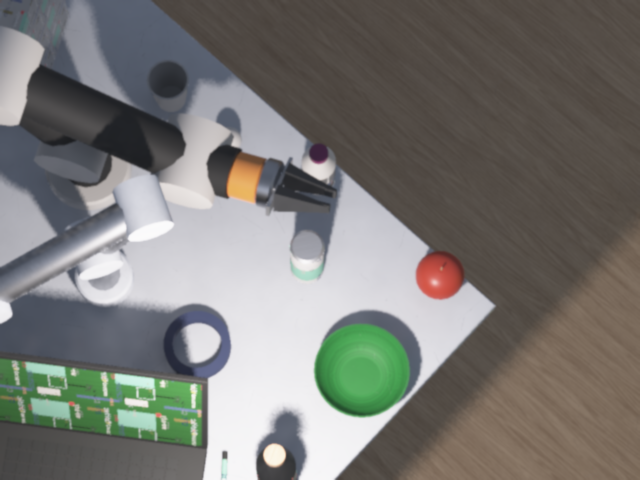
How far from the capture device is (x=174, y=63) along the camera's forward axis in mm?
3411

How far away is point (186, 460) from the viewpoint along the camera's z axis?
3.321m

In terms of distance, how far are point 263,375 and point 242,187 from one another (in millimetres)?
326

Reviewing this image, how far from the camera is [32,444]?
3.327 meters

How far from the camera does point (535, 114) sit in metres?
4.472

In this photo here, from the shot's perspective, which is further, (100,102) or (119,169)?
(119,169)

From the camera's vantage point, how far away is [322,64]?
4499 mm

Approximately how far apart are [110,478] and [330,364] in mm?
381

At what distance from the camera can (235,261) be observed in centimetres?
341.7

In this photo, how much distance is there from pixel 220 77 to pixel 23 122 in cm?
44.5

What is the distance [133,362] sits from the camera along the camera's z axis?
337.3cm

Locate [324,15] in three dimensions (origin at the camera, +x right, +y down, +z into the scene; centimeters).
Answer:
(0.9, -46.9, 452.7)

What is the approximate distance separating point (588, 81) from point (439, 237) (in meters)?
0.460

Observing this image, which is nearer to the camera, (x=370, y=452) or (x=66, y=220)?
(x=66, y=220)

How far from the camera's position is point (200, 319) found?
336.7 cm

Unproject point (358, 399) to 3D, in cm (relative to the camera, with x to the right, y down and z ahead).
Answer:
(6.0, 24.7, 335.4)

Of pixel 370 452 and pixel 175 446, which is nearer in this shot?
pixel 175 446
